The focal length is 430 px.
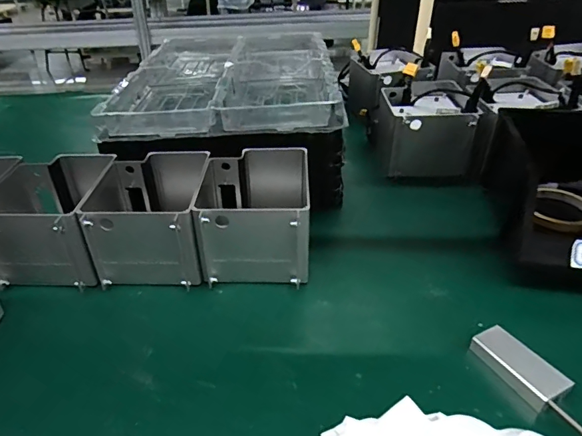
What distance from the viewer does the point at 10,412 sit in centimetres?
37.4

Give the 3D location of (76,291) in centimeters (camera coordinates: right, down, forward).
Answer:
(-26.2, 9.0, 51.1)

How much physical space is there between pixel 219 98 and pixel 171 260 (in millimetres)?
265

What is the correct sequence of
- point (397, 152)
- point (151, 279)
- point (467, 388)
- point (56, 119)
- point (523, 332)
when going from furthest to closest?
point (56, 119) → point (397, 152) → point (151, 279) → point (523, 332) → point (467, 388)

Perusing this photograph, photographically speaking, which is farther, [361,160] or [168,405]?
[361,160]

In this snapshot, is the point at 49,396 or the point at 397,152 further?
the point at 397,152

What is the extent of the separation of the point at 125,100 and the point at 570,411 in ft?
2.310

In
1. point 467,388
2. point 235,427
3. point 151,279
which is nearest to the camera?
point 235,427

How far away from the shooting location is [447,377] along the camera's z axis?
0.421 metres

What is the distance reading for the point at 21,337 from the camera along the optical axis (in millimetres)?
456

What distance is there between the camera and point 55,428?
1.213ft

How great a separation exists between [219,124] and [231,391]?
0.376 m

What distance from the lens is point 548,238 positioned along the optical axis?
0.485 metres

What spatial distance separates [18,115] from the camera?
4.227ft

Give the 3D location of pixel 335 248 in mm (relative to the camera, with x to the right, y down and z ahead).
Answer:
(57, 40, 570)

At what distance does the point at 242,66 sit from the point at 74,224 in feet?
1.601

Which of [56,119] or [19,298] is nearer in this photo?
[19,298]

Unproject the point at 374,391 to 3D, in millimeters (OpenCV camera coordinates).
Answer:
(75, 159, 406)

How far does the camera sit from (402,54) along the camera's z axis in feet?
3.110

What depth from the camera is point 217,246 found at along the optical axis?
496 millimetres

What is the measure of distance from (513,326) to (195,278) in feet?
1.145

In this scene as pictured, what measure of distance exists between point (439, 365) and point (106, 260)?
14.86 inches

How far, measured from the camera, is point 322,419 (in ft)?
1.257
